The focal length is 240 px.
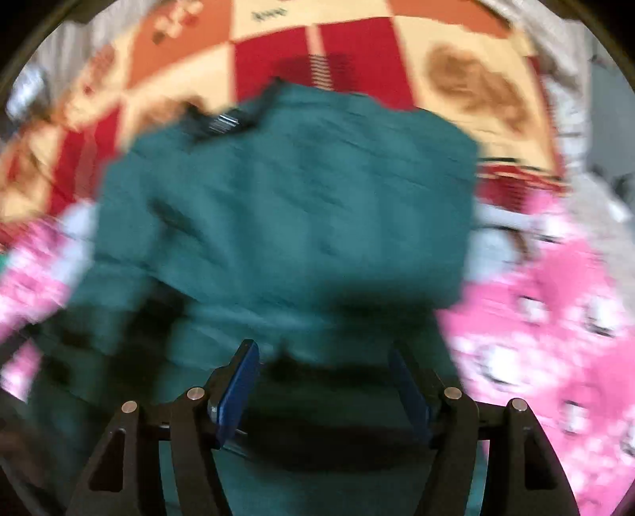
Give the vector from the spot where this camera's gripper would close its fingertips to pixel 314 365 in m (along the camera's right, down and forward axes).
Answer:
(-0.004, 0.014, 0.014)

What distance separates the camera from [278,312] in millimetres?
171

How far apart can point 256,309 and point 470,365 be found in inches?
6.91

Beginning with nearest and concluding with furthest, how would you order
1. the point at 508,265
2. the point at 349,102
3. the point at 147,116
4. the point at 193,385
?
the point at 193,385 → the point at 508,265 → the point at 349,102 → the point at 147,116

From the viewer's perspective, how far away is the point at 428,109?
25.4cm

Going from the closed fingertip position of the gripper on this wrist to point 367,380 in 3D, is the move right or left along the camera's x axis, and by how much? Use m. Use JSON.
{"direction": "right", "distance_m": 0.027}

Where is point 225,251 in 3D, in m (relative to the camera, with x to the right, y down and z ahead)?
(-0.076, -0.025, 0.187)

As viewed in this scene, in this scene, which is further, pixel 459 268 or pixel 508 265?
pixel 508 265

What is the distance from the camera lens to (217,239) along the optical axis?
187mm

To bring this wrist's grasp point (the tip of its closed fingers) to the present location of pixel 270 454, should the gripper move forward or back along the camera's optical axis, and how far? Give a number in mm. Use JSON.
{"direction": "back", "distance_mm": 28}

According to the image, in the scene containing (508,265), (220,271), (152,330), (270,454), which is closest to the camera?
(270,454)

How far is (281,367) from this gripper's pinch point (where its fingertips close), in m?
0.031

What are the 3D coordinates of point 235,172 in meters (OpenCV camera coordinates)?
(-0.082, -0.106, 0.210)

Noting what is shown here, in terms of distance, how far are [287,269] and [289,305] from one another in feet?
0.091

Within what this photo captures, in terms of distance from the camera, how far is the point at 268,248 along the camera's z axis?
7.39 inches

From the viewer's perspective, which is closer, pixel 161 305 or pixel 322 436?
pixel 322 436

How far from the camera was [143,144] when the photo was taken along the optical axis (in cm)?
26.4

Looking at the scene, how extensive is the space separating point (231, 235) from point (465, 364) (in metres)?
0.216

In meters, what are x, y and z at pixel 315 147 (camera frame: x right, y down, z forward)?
(-0.005, -0.151, 0.247)

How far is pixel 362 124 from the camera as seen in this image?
9.58 inches

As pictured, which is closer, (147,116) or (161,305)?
(161,305)

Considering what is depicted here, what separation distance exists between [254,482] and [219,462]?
2.1cm

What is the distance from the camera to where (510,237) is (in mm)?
230

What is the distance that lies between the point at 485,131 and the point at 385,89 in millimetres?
155

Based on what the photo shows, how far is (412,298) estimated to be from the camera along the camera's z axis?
0.183m

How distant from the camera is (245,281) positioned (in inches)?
7.34

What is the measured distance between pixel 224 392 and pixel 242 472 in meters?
0.062
